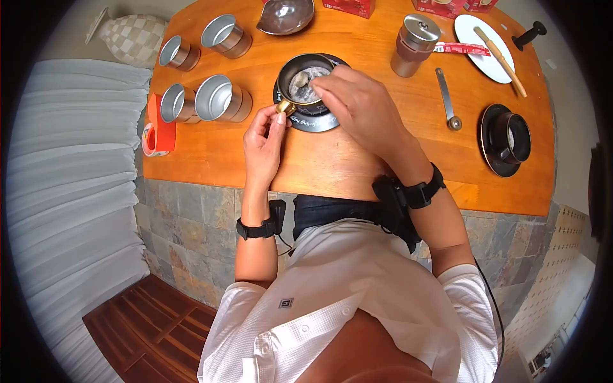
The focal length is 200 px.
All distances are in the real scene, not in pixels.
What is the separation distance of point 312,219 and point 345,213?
0.303ft

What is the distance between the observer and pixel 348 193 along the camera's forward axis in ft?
1.06

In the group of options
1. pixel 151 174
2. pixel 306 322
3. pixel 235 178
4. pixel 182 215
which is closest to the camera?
pixel 306 322

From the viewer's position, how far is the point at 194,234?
1.44 m

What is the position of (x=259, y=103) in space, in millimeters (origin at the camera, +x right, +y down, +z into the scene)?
(-87, -164, 332)

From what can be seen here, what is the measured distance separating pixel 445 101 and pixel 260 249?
43.0 centimetres

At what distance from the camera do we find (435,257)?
10.81 inches

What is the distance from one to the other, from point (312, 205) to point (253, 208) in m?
0.26

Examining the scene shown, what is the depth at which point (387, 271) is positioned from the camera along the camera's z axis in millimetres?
242

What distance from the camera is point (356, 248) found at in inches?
12.10

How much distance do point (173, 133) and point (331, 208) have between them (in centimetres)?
46.5

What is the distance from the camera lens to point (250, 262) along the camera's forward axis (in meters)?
0.33

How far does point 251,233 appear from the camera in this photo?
0.33m

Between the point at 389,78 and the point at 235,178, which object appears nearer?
the point at 389,78

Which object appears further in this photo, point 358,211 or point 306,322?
point 358,211

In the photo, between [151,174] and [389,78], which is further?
[151,174]

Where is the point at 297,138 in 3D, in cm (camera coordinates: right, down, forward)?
(-1.5, -9.1, 32.7)

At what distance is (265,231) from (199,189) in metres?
1.24

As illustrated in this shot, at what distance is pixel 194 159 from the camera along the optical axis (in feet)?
1.27

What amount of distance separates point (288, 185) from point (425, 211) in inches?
9.28

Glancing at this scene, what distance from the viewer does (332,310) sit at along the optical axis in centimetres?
18.4

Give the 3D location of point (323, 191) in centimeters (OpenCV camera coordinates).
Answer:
(2.9, 0.0, 33.4)

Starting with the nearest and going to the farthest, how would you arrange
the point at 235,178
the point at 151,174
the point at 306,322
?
the point at 306,322, the point at 235,178, the point at 151,174
